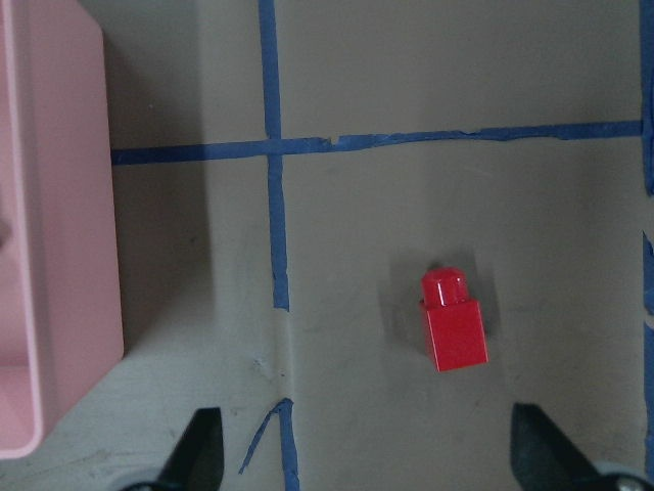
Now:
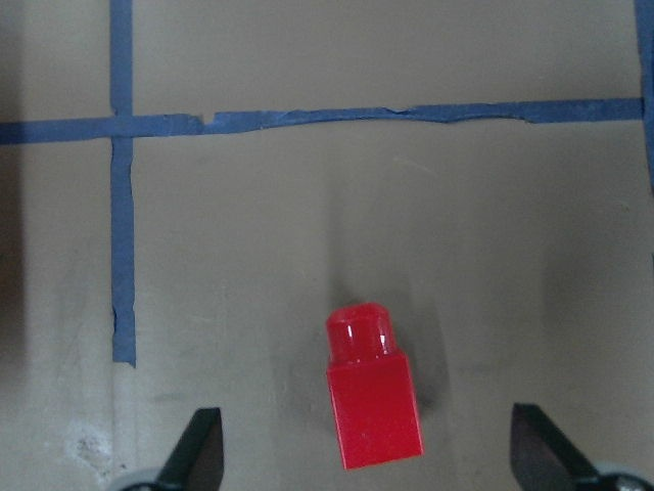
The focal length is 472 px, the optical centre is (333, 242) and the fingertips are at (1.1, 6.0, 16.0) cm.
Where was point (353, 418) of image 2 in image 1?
[443, 340]
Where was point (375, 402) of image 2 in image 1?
[457, 331]
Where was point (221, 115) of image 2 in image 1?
[343, 137]
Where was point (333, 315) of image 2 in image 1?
[427, 276]
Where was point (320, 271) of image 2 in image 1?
[413, 245]
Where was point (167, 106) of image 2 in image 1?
[305, 132]
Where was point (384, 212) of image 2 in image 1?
[458, 204]
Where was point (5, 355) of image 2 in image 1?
[202, 303]
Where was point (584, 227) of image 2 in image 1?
[596, 213]
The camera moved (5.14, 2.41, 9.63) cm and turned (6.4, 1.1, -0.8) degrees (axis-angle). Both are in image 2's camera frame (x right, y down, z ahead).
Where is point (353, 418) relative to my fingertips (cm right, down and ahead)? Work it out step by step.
Same point in image 1: (443, 340)
Lens distortion: small
Without the rotation = (443, 340) rotated by (-6.4, -1.1, 0.8) degrees = (435, 398)
Disparity in x = 435 - 353 = 82 px
Pixels from centre = 435 - 333 = 102 px
Depth = (focal length * move right - pixels from centre * move ahead) / disparity = (472 * 5.14 - 102 * 9.63) / 82 = (2426.08 - 982.26) / 82 = 1443.82 / 82 = 17.6 cm
Right of the camera = (x - centre x) * depth / focal length = (353 - 333) * 17.6 / 472 = 0.7 cm
Down from the camera = (y - centre y) * depth / focal length = (418 - 242) * 17.6 / 472 = 6.6 cm
Offset = (right, down, depth) - fingertips = (0.7, 6.6, 17.6) - (1.1, 6.0, 16.0) = (-0.4, 0.6, 1.6) cm
Is that point where the fingertips would close? no
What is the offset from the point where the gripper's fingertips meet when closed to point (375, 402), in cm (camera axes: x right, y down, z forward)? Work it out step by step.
Same point in image 1: (457, 331)
Lens distortion: small
Without the rotation = (457, 331) rotated by (-6.4, -1.1, 0.8) degrees = (449, 388)
Disparity in x = 449 - 375 = 74 px
Pixels from centre = 449 - 333 = 116 px
Depth = (focal length * move right - pixels from centre * move ahead) / disparity = (472 * 5.14 - 116 * 9.63) / 74 = (2426.08 - 1117.08) / 74 = 1309 / 74 = 17.7 cm
Right of the camera = (x - centre x) * depth / focal length = (375 - 333) * 17.7 / 472 = 1.6 cm
Down from the camera = (y - centre y) * depth / focal length = (402 - 242) * 17.7 / 472 = 6.0 cm
Offset = (right, down, depth) - fingertips = (1.6, 6.0, 17.7) - (1.1, 6.0, 16.0) = (0.5, 0.0, 1.7) cm
Is that point where the fingertips would close? no
